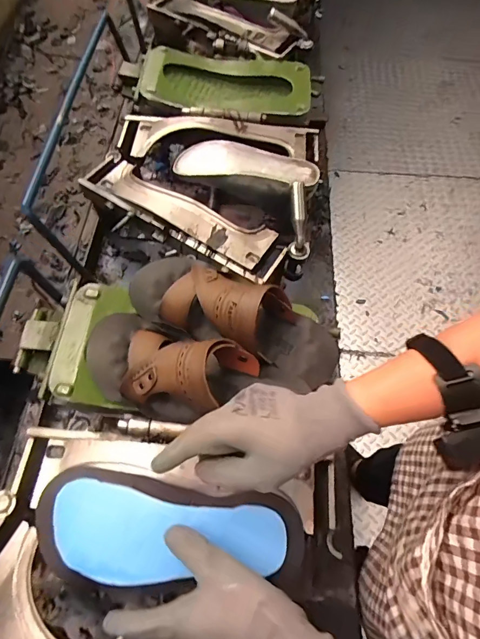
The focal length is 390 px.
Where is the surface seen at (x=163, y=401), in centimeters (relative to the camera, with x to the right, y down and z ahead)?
(-9.2, 9.9, 47.1)

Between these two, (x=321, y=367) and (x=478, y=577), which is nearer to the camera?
(x=478, y=577)

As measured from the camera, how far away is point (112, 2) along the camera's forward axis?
4.492ft

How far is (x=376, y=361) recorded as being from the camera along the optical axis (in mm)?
1402

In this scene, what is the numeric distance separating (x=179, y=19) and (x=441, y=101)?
74.10 inches

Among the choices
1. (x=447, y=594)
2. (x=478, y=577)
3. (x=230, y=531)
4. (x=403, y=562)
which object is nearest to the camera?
(x=478, y=577)

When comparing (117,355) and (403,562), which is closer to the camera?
(403,562)

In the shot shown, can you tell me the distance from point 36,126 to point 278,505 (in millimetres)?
1170

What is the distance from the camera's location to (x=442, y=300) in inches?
60.82

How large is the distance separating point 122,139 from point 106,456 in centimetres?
58.1

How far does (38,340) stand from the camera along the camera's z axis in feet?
1.669

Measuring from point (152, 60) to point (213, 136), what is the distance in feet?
0.768

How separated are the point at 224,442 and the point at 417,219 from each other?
67.34 inches

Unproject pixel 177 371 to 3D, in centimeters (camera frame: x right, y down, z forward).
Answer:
(-6.9, 5.8, 43.2)

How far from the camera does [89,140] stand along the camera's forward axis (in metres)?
1.069

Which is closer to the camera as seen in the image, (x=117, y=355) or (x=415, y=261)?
(x=117, y=355)

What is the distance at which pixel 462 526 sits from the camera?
297 millimetres

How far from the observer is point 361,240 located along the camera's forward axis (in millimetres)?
1670

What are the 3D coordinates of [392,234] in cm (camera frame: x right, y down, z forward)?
(66.7, -37.3, 170.3)

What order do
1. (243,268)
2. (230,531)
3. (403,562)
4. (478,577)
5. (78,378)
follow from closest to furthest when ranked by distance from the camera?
(478,577) → (403,562) → (230,531) → (78,378) → (243,268)

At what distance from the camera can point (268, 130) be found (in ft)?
2.435

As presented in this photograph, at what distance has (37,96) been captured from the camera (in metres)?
1.163

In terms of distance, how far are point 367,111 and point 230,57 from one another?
5.026ft
